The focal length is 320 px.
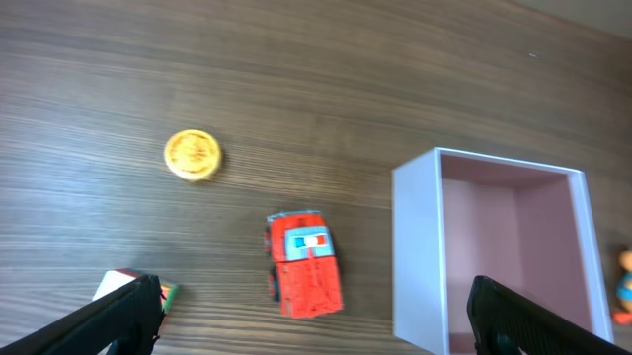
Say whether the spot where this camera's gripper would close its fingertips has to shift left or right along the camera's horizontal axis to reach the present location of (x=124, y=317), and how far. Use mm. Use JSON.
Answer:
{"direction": "left", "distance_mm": 46}

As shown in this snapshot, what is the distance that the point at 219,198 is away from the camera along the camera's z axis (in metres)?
0.337

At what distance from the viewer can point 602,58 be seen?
1.842 feet

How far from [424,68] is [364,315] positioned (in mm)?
336

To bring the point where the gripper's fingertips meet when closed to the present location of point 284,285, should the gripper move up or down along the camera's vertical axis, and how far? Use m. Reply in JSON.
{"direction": "down", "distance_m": 0.058}

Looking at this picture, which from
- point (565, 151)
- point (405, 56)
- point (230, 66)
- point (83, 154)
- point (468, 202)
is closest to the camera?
point (83, 154)

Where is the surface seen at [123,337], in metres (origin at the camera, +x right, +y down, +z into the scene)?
(-0.048, 0.040, 0.079)

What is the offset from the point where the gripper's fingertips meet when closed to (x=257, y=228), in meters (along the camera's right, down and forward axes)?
(-0.062, 0.019, 0.245)

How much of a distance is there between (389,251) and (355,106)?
0.184 m

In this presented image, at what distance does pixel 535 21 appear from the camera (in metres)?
0.538

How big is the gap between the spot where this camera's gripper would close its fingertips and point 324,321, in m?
0.267

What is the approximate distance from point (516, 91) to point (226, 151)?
1.447ft

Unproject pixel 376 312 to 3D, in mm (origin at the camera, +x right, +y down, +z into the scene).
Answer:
(66, 147, 352)

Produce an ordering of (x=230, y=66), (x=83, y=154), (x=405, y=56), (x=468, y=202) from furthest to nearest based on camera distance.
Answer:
(x=405, y=56) > (x=468, y=202) > (x=230, y=66) > (x=83, y=154)

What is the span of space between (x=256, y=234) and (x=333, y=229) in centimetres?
8.5

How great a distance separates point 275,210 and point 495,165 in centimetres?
24.4

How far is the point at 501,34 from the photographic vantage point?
1.669 ft

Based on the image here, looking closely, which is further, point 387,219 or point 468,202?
point 468,202

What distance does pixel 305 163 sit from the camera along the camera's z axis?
1.218 ft

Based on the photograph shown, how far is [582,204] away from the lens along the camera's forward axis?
352mm

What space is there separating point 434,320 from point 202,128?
11.85 inches

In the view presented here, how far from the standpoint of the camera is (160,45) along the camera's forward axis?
361 mm

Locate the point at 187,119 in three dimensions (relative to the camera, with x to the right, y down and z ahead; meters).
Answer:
(-0.141, -0.064, 0.348)

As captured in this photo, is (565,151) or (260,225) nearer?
(260,225)

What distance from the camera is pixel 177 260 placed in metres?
0.313

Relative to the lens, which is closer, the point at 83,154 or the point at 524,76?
the point at 83,154

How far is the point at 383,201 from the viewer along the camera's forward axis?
1.263 feet
